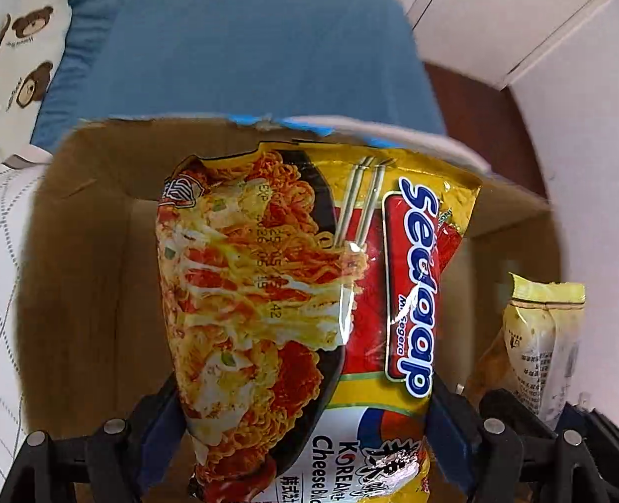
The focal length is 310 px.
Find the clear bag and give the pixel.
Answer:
[543, 335]

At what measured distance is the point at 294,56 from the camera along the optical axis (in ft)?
2.29

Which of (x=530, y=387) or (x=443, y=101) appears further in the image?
(x=443, y=101)

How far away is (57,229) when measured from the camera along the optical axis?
0.11 m

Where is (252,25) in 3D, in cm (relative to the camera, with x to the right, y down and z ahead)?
(-15.7, -66.3, 69.9)

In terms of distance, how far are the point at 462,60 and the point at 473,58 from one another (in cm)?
7.4

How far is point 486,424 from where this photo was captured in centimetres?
6.7

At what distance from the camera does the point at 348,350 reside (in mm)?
93

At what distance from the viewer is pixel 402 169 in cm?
10.5

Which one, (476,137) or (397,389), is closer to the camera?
(397,389)

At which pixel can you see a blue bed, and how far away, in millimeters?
(249, 50), 677 millimeters

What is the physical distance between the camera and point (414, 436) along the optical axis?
8.9 cm

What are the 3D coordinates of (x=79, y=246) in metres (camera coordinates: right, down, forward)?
(-0.126, -0.006, 0.133)

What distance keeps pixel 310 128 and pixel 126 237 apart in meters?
0.15

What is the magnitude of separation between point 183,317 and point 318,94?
2.364ft

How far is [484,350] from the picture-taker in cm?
24.3

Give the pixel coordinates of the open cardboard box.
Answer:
(81, 249)

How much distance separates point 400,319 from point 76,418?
17.5cm

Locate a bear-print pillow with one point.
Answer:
(6, 70)

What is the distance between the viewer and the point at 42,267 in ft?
0.34

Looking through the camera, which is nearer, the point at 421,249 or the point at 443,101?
the point at 421,249
